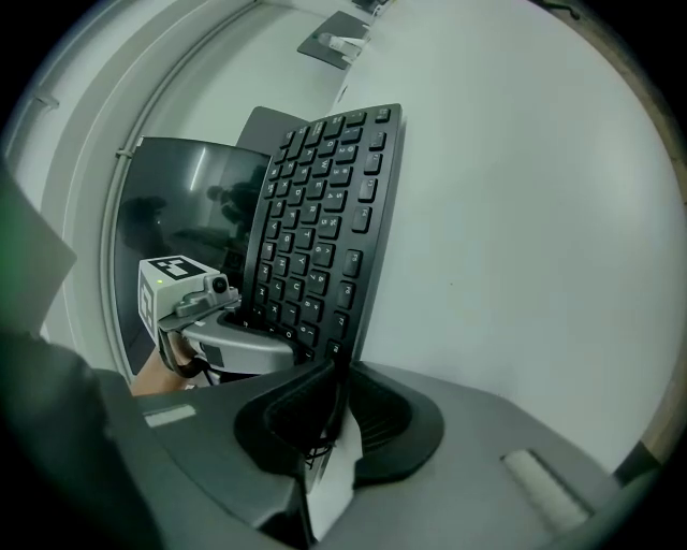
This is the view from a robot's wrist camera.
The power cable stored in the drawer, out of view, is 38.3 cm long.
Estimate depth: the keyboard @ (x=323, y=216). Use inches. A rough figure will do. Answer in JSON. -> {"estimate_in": 5}
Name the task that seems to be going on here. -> Handling a keyboard with grippers
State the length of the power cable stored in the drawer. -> The power cable in the drawer is 38.3 cm long.
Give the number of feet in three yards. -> 9 feet
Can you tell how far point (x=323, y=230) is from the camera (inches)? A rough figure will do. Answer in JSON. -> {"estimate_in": 5}
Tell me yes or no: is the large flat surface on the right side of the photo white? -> Yes, it's white
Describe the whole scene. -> A fisheye view from a gripper shows a black keyboard beside a smooth white surface. A dark, glossy screen-like panel is on the left, and a second gripper device carrying black-and-white markers is near the keyboard's lower end. The dark jaws of the camera's own gripper are at the bottom.
